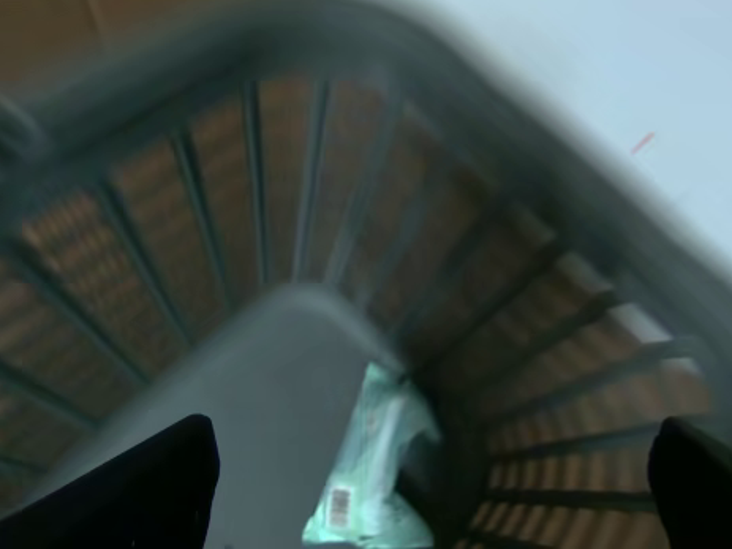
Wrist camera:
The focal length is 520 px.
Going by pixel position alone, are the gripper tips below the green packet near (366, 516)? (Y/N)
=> N.
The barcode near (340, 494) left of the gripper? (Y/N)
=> Y.
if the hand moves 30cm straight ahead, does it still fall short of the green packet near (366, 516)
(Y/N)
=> N.
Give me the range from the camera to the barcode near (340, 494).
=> Approx. 35.5cm.
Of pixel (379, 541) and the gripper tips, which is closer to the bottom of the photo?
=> Pixel (379, 541).
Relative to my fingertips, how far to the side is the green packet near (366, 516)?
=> Left: 4.4cm.
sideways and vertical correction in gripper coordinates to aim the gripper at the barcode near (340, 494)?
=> Left: 6.3cm / down: 22.7cm.
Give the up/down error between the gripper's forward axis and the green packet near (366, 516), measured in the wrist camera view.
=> Down: 23.3cm.
